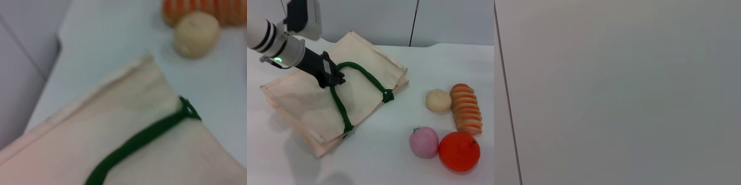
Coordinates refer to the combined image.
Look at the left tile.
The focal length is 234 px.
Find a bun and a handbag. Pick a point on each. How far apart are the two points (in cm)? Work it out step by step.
Bun: at (197, 34), depth ≈ 30.8 cm
Handbag: at (127, 116), depth ≈ 29.1 cm
Difference across the image ≈ 13.9 cm
Depth difference = 30.8 - 29.1 = 1.7 cm
Total distance = √(difference across the image² + depth difference²) = √(13.9² + 1.7²) = 14.0 cm
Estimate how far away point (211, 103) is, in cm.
29.4
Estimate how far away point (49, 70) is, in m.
0.419
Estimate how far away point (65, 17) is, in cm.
46.5
